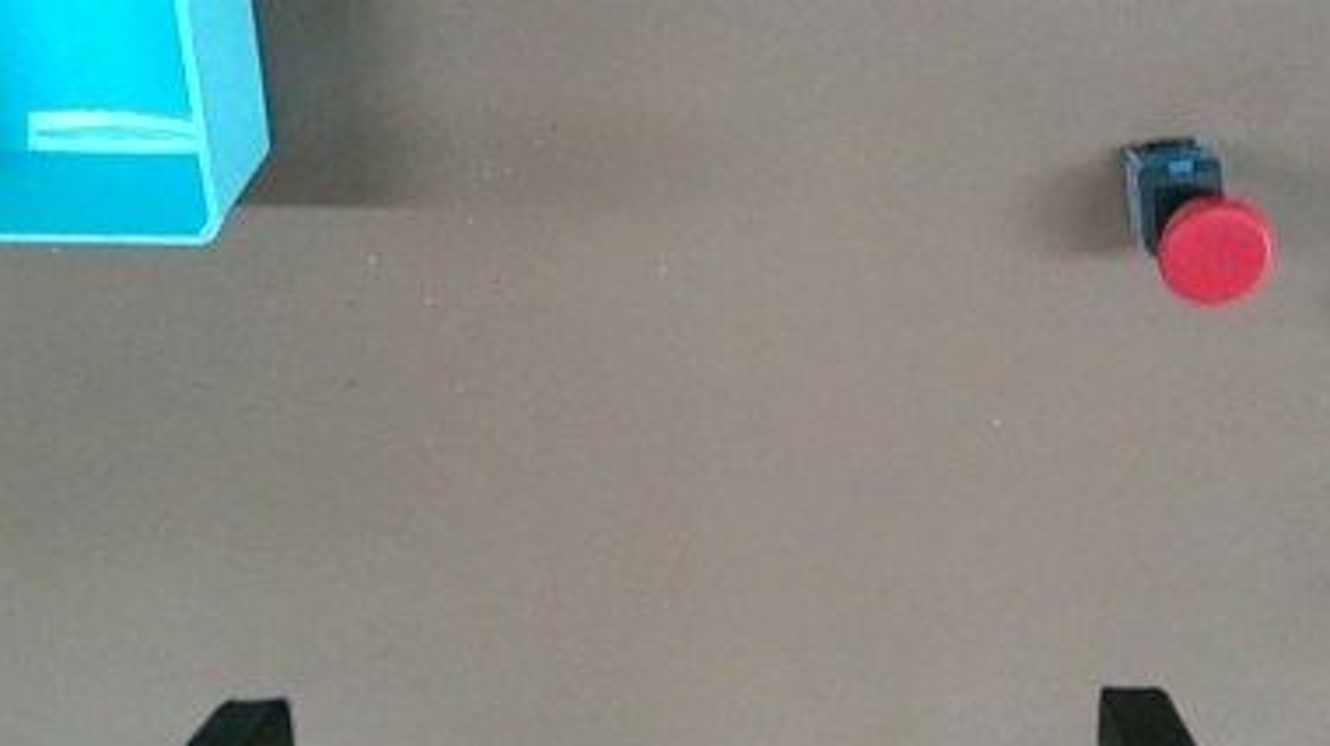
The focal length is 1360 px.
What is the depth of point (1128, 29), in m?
0.50
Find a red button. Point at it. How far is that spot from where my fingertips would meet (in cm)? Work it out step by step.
Where the fingertips would meet: at (706, 724), depth: about 16.4 cm
Red button: at (1212, 257), depth: about 45.5 cm
Forward = object depth - fingertip depth = 45.5 - 16.4 = 29.1 cm
Right of the fingertips: about 15.2 cm
Down from the fingertips: about -4.7 cm
Total distance = sqrt(forward^2 + right^2 + down^2) = sqrt(29.1^2 + 15.2^2 + (-4.7)^2) = 33.2 cm
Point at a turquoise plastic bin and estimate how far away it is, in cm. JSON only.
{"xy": [29, 75], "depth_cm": 51.4}
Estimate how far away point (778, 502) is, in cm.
57.6
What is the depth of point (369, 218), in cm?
53.2
